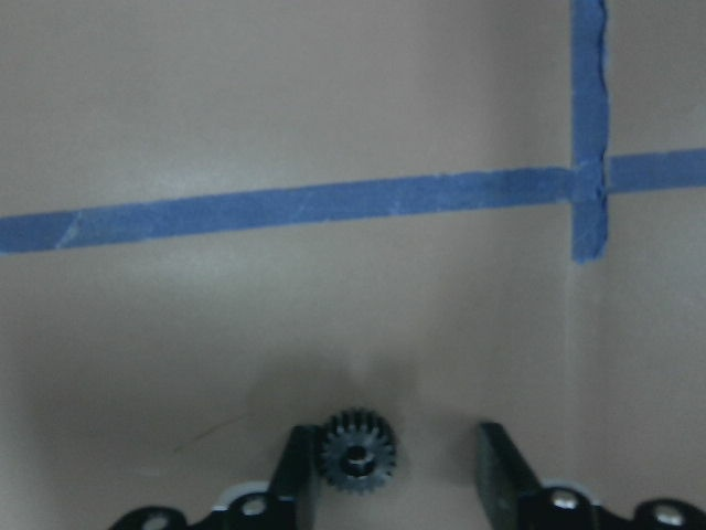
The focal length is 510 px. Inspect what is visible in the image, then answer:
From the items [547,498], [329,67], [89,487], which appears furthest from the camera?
[89,487]

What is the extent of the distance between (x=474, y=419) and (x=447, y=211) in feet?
0.202

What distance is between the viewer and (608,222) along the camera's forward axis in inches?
5.48

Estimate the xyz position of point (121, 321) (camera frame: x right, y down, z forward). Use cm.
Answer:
(-6.5, 1.5, 14.3)

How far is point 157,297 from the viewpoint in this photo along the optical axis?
14.2 centimetres

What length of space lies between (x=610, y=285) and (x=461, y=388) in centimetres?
5.1

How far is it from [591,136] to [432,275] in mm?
55

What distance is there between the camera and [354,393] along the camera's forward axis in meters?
0.148

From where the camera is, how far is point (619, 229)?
0.458ft

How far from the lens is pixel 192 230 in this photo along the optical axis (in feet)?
0.454

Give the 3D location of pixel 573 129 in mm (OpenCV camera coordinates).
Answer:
(57, -36, 134)

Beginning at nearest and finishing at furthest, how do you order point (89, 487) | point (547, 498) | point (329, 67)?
point (547, 498), point (329, 67), point (89, 487)

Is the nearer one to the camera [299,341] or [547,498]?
[547,498]

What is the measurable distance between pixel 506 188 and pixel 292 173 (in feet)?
0.188

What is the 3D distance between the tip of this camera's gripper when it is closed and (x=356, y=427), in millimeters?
23

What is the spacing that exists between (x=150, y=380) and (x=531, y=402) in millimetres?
110

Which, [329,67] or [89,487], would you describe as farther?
[89,487]

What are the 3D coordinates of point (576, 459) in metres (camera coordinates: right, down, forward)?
(0.066, 0.058, 0.153)

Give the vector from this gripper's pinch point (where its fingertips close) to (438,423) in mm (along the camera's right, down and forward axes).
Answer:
(12, -12, -10)

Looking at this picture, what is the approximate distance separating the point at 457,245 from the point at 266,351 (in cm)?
6.1

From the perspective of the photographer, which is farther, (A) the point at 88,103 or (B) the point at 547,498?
(A) the point at 88,103

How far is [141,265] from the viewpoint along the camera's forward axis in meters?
0.140

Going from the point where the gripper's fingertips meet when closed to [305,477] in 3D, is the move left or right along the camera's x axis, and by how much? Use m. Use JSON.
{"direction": "left", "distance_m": 0.025}

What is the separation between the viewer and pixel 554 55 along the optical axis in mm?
131

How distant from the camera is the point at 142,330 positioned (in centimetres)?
14.4

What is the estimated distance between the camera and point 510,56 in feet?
0.428
